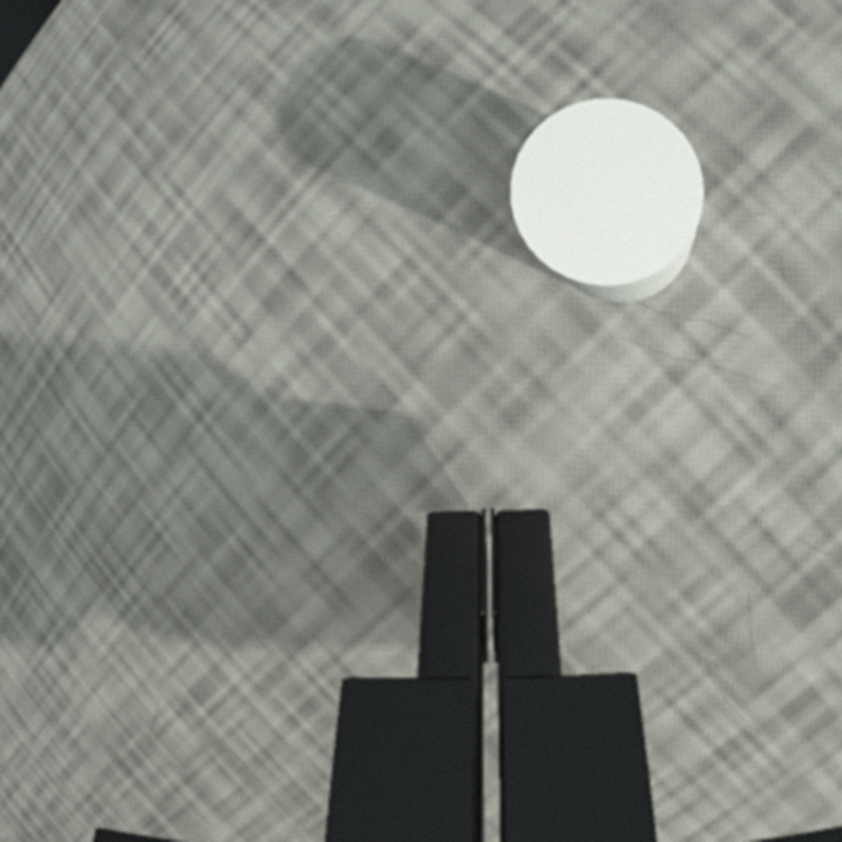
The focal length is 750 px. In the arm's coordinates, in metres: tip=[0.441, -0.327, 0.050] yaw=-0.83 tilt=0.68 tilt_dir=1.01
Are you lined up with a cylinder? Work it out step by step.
Cylinder: at (609, 197)
Spot straight below the gripper: (508, 516)
Error right in the image ≈ 0.024 m
Error up in the image ≈ 0.058 m
Image right, in the arm's axes = (cos(yaw), sin(yaw)) = (cos(-0.83), sin(-0.83)) = (0.675, -0.738)
Image up, in the arm's axes = (-sin(yaw), cos(yaw)) = (0.738, 0.675)
Move = error right · image right + error up · image up = 0.024 · (0.675, -0.738) + 0.058 · (0.738, 0.675) = (0.059, 0.021) m
Goal = tip + move = (0.441, -0.327) + (0.059, 0.021) = (0.500, -0.306) m
Distance to move = √(0.059² + 0.021²) = 0.063 m
Lined up (within 0.02 m)? 0.063 ≥ 0.02, so no
